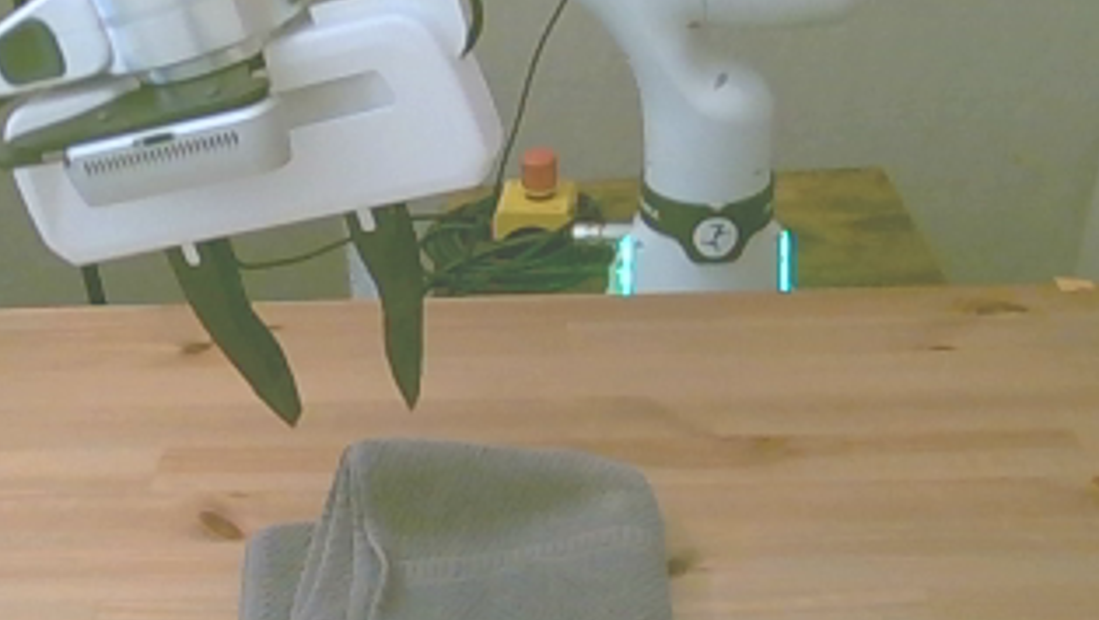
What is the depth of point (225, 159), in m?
0.546
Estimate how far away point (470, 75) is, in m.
0.534
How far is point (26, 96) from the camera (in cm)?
53.6
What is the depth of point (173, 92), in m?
0.520
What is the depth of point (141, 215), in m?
0.566
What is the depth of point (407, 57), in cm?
51.0
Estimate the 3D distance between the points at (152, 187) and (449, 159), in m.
0.126
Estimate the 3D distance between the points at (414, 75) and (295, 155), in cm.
6.1
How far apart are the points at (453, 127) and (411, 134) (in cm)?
1.7
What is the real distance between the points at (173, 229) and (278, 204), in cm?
4.9
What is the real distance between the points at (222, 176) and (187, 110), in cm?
2.9
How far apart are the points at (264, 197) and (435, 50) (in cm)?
9.7
